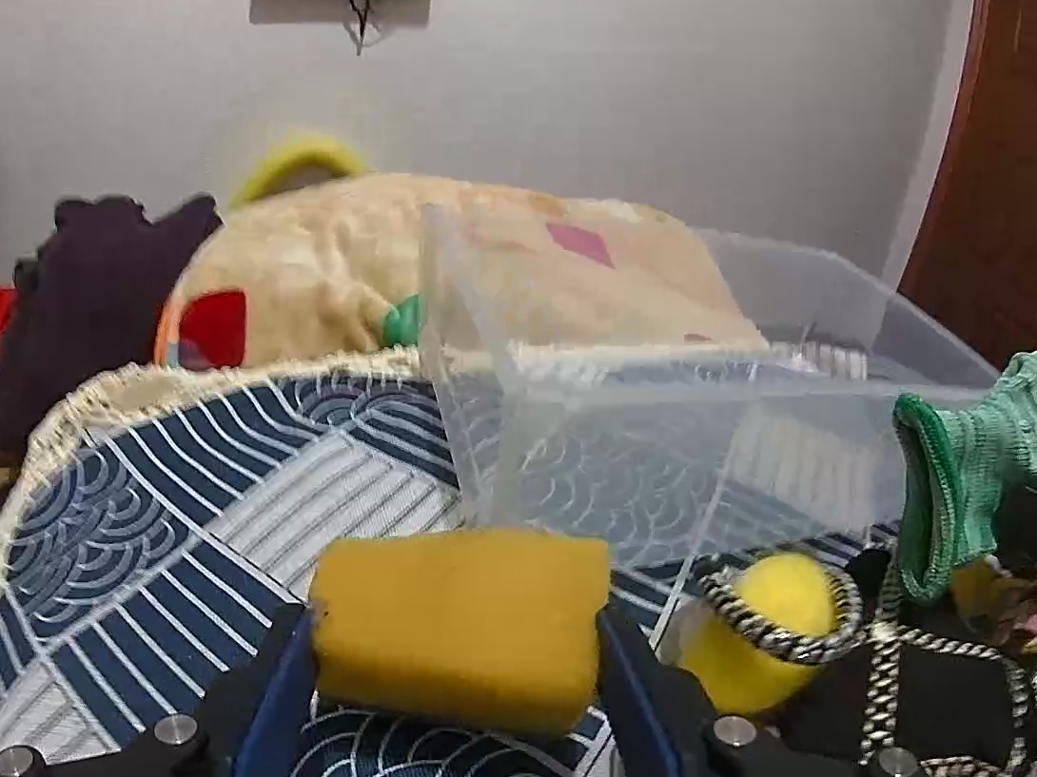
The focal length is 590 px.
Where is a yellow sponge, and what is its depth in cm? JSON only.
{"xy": [475, 625], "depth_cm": 10.9}
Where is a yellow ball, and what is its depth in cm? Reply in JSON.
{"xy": [787, 591], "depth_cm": 12.9}
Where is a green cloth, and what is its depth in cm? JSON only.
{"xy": [945, 492], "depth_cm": 11.9}
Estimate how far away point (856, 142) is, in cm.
139.7
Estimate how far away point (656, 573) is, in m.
0.187
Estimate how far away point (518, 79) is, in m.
1.198
